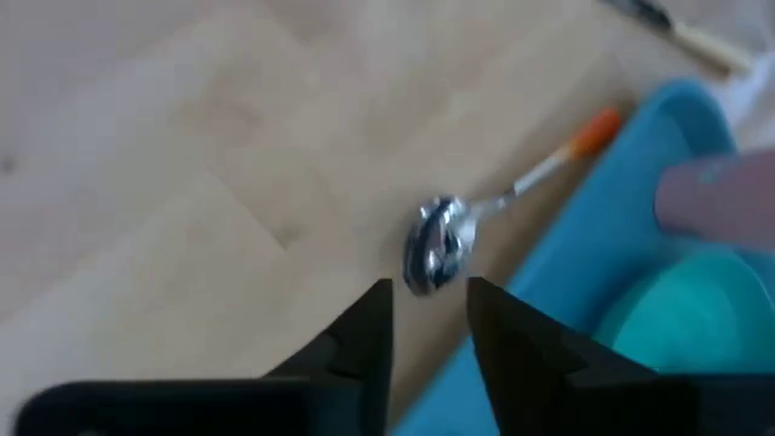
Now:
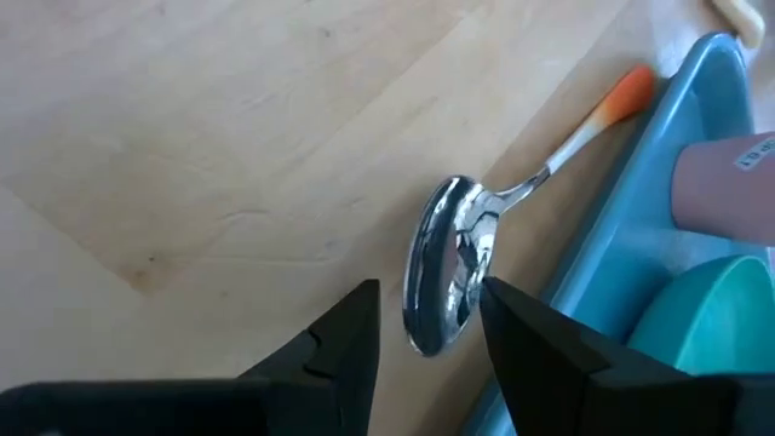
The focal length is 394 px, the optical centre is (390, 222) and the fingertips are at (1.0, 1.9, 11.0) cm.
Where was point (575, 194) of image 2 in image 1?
[550, 204]
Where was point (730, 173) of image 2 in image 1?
[695, 189]
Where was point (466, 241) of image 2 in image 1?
[449, 234]
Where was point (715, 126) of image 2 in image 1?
[700, 149]
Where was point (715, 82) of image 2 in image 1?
[691, 116]
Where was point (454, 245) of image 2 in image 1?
[438, 236]
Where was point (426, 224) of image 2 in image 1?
[418, 224]
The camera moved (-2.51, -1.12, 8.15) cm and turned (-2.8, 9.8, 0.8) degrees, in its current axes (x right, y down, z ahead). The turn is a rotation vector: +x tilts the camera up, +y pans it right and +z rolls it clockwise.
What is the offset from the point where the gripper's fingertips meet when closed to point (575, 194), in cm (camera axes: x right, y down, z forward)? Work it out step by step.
Same point in image 1: (550, 204)
Lens distortion: small
With the camera's turn undone = (550, 204) rotated by (2.8, -9.8, -0.8) degrees = (476, 184)
Parallax in x = 476 - 575 = -99 px
Pixels from centre = 476 - 390 = 86 px
Depth = (focal length * move right - pixels from centre * move ahead) / parallax = (394 * (-2.51) - 86 * 8.15) / (-99) = (-988.94 - 700.9) / (-99) = -1689.84 / (-99) = 17.1 cm
Right of the camera = (x - centre x) * depth / focal length = (575 - 390) * 17.1 / 394 = 8.0 cm
Down from the camera = (y - centre y) * depth / focal length = (194 - 222) * 17.1 / 394 = -1.2 cm
Offset = (right, down, depth) - fingertips = (8.0, -1.2, 17.1) - (1.0, 1.9, 11.0) = (7.0, -3.1, 6.1) cm
If I closed now, would that point be between the fingertips? no
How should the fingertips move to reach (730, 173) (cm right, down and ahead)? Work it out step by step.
Same point in image 1: (695, 189)
Lens distortion: small
With the camera's turn undone = (695, 189) rotated by (2.8, -9.8, -0.8) degrees = (600, 171)
Parallax in x = 600 - 730 = -130 px
Pixels from centre = 600 - 390 = 210 px
Depth = (focal length * move right - pixels from centre * move ahead) / parallax = (394 * (-2.51) - 210 * 8.15) / (-130) = (-988.94 - 1711.5) / (-130) = -2700.44 / (-130) = 20.8 cm
Right of the camera ≈ 18.2 cm
Down from the camera ≈ -2.6 cm
Offset = (right, down, depth) - fingertips = (18.2, -2.6, 20.8) - (1.0, 1.9, 11.0) = (17.2, -4.5, 9.8) cm
If I closed now, would that point be between the fingertips? no
